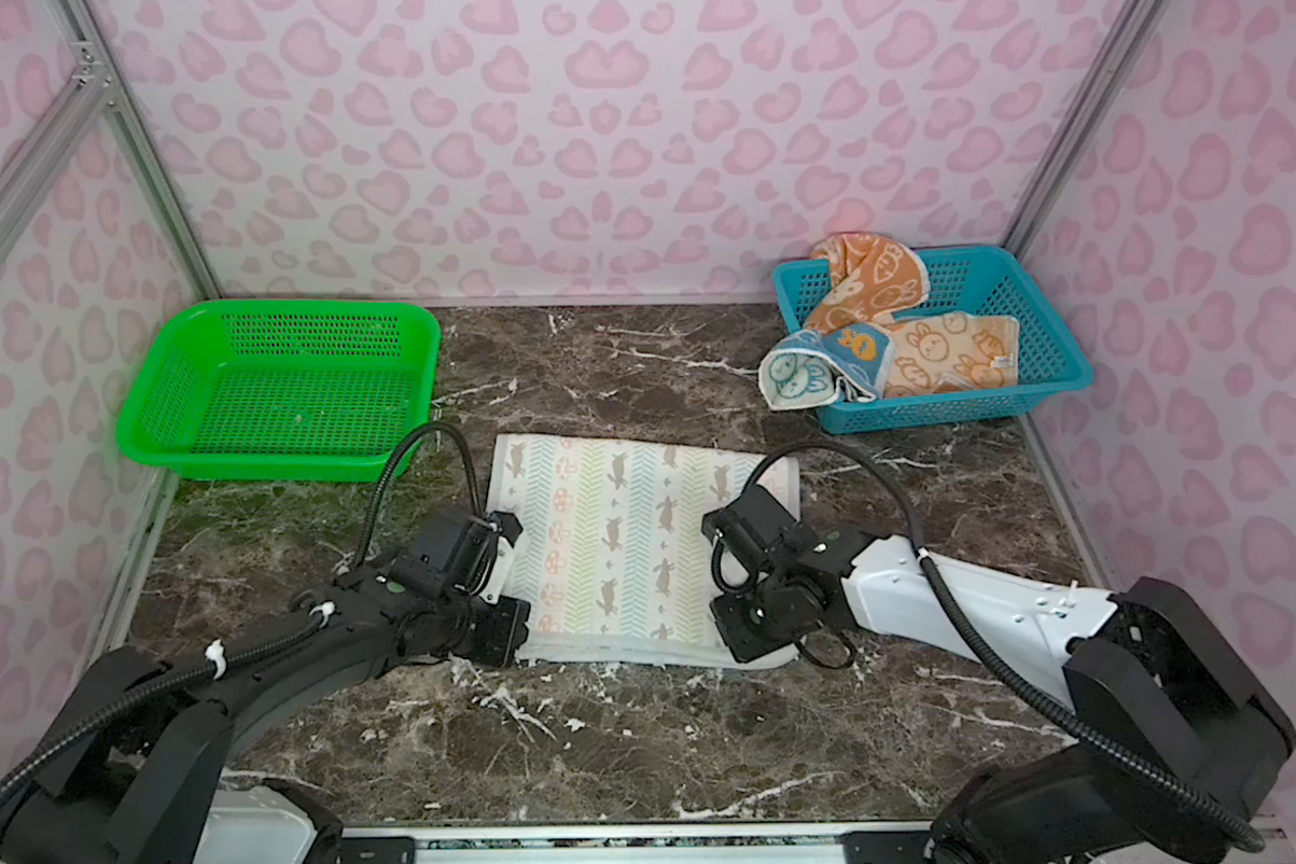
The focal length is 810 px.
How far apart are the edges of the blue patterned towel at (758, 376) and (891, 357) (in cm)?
23.7
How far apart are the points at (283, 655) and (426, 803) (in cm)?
36.3
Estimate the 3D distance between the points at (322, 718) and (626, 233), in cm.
73.8
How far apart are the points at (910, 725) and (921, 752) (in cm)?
2.6
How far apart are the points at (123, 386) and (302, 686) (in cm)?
65.4
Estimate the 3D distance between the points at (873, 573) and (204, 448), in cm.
84.2
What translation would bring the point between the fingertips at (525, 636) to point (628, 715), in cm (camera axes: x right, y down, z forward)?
11.0, 7.5, -2.6
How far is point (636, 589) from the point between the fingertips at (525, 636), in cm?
14.2
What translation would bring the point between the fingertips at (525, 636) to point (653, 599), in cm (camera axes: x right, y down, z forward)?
14.5, -2.6, 5.0
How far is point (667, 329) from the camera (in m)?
1.195
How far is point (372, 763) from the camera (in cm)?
82.0
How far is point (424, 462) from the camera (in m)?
1.050
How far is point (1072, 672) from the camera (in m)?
0.449
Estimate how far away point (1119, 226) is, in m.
0.992
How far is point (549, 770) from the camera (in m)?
0.816
